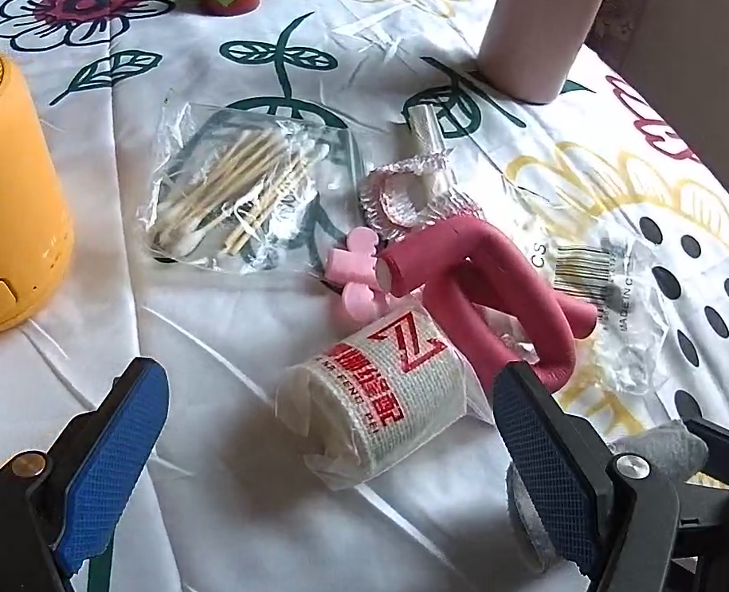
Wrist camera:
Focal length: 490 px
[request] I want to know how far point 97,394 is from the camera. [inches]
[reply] about 5.5 inches
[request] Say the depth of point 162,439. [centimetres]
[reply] about 13.7 centimetres
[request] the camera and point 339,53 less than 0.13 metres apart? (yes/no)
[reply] no
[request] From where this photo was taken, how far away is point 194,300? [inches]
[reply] about 6.5 inches
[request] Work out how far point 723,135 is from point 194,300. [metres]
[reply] about 1.160 metres
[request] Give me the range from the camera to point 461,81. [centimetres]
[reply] about 27.8 centimetres
